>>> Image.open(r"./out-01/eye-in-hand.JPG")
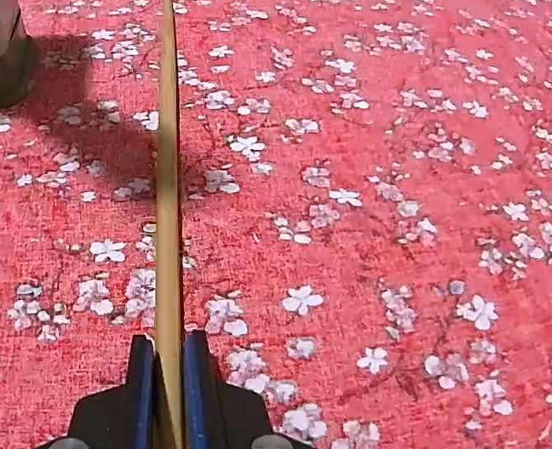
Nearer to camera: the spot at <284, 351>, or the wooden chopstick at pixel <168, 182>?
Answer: The spot at <284, 351>
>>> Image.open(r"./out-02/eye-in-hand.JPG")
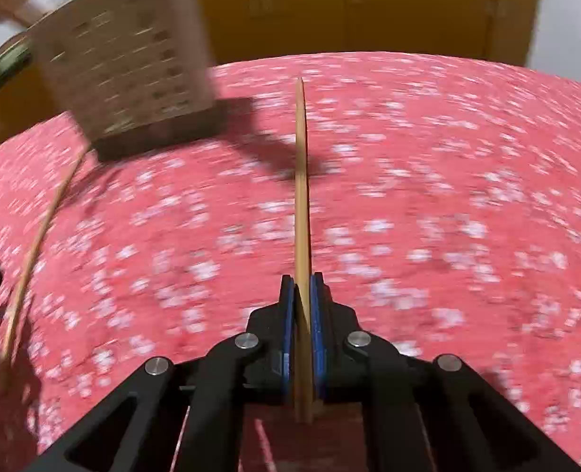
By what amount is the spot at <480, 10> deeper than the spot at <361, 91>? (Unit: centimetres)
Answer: 64.3 cm
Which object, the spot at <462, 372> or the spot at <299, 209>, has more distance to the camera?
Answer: The spot at <299, 209>
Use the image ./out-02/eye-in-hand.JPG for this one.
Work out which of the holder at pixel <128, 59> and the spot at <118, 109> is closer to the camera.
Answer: The holder at pixel <128, 59>
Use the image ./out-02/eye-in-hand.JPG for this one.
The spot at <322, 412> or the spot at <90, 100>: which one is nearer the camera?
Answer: The spot at <322, 412>
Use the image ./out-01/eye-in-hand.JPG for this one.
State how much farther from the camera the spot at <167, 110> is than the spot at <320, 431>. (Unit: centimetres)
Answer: 6.8 cm
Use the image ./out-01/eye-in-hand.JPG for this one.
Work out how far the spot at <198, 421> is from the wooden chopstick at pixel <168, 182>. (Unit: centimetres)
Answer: 9.3 cm
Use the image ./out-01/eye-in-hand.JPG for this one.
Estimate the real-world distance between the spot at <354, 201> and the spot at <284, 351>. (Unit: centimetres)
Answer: 6.1 cm
